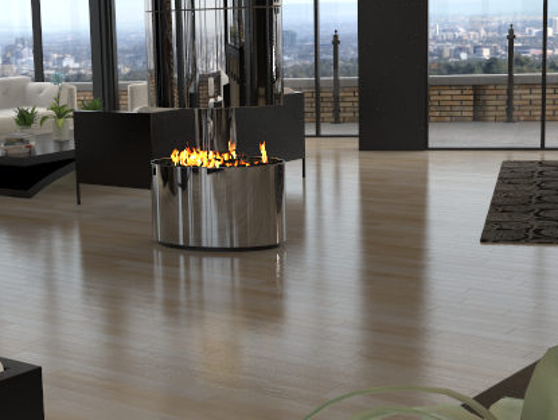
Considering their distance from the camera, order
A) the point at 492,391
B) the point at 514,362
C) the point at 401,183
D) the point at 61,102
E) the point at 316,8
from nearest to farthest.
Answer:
the point at 492,391
the point at 514,362
the point at 401,183
the point at 61,102
the point at 316,8

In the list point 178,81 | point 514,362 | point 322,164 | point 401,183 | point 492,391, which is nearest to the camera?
point 492,391

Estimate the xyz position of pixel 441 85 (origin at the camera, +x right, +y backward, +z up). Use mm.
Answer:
(1584, -12077, 1228)

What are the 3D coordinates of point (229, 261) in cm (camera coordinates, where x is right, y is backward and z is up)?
(-30, -710, -31)

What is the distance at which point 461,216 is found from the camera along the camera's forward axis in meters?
8.47

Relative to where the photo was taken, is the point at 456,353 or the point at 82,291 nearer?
the point at 456,353

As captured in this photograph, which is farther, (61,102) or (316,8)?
(316,8)

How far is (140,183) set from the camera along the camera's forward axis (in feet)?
29.1

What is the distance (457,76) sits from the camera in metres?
12.0

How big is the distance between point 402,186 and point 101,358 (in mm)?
5112

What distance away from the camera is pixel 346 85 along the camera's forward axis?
13471mm

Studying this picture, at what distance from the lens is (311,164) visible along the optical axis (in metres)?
11.3

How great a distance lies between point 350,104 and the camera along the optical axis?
13.5 m

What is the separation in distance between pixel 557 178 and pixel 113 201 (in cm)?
359

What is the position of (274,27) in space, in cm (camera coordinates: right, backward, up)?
(-3, -724, 110)

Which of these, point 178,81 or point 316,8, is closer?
point 178,81

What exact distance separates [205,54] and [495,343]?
2.75 meters

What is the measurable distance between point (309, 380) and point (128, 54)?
9.68 meters

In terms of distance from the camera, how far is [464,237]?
7.71 m

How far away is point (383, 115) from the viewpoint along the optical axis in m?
12.1

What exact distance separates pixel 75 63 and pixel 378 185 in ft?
16.7

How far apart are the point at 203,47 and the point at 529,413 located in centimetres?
659

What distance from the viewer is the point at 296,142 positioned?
33.9 feet
